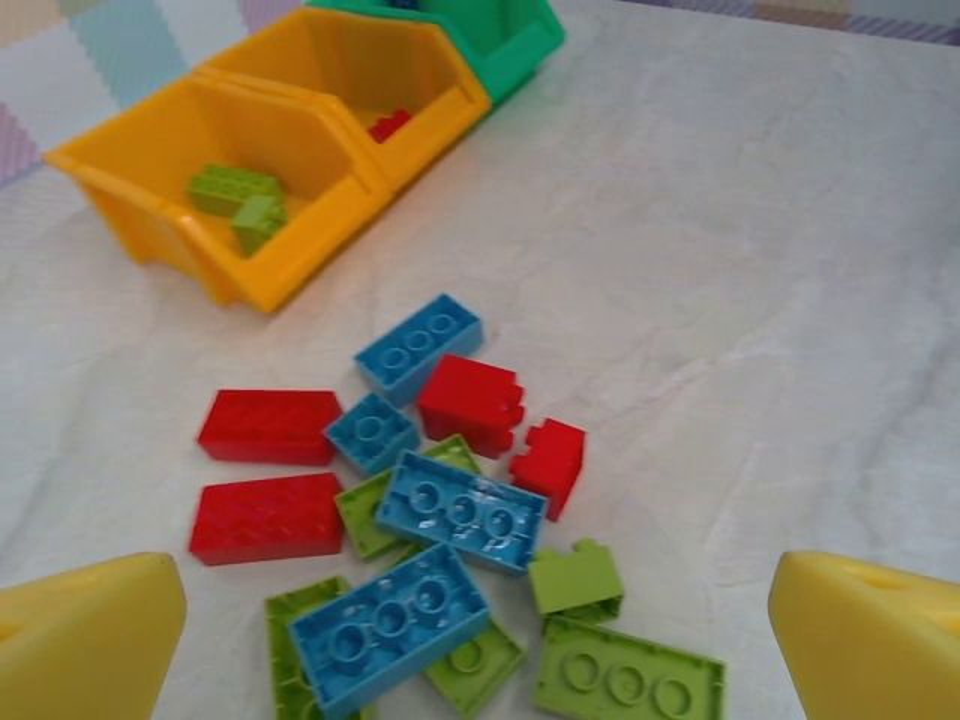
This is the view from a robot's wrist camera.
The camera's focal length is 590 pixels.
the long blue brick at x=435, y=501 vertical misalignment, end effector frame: 8.7 cm down
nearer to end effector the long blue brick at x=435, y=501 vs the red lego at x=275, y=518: long blue brick
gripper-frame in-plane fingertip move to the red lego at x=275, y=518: 8.6 cm left, 10.2 cm down
